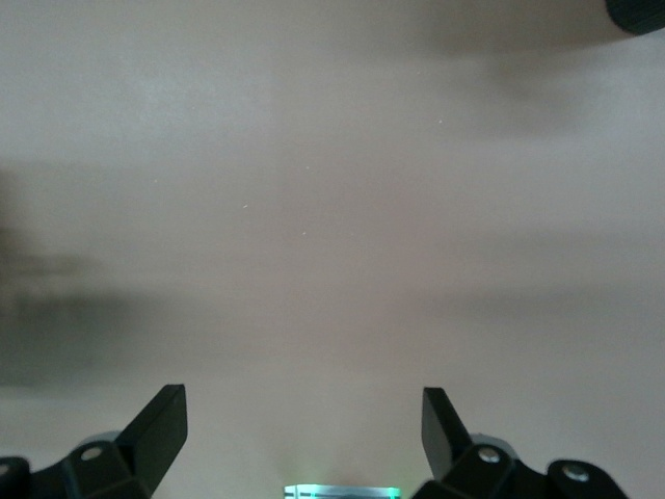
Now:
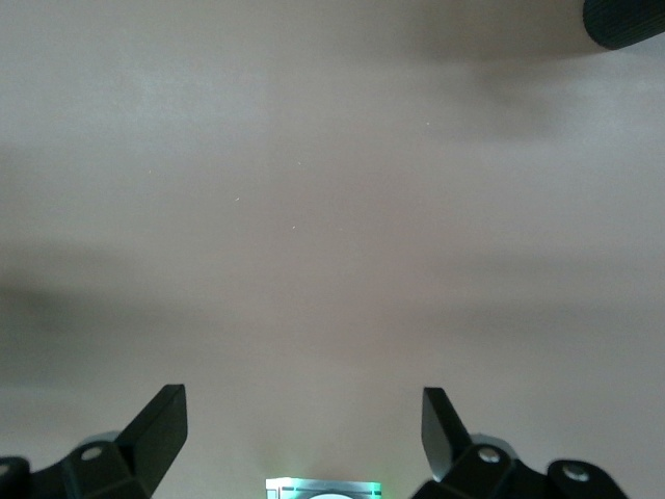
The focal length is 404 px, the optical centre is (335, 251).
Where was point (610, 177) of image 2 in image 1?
[635, 171]
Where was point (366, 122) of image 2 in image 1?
[376, 122]
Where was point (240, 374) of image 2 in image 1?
[254, 382]
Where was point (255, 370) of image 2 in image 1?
[269, 378]
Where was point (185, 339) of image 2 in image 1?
[198, 348]
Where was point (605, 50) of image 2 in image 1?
[630, 36]
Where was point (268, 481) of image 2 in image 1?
[286, 488]
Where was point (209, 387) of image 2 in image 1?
[224, 395]
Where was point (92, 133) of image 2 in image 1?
[97, 143]
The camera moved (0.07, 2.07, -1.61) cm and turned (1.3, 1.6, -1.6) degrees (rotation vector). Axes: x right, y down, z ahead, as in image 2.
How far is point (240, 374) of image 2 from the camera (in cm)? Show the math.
In image 1: (254, 382)
Lens distortion: small
With the camera's turn undone = (254, 382) rotated by (-1.3, -1.6, 1.6) degrees = (238, 391)
Parallax in y = 391 - 374 = 17 px
Pixels from centre = 391 - 251 = 140 px
Depth = (focal length × move down - pixels from centre × move ahead) / parallax = (404 × 2.07 - 140 × (-1.61)) / 17 = (836.28 - (-225.4)) / 17 = 1061.68 / 17 = 62.5 cm
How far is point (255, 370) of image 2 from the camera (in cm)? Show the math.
In image 1: (269, 378)
Lens distortion: small
With the camera's turn undone = (269, 378) rotated by (-1.3, -1.6, 1.6) degrees = (253, 387)
Parallax in y = 387 - 370 = 17 px
Pixels from centre = 387 - 251 = 136 px
Depth = (focal length × move down - pixels from centre × move ahead) / parallax = (404 × 2.07 - 136 × (-1.61)) / 17 = (836.28 - (-218.96)) / 17 = 1055.24 / 17 = 62.1 cm
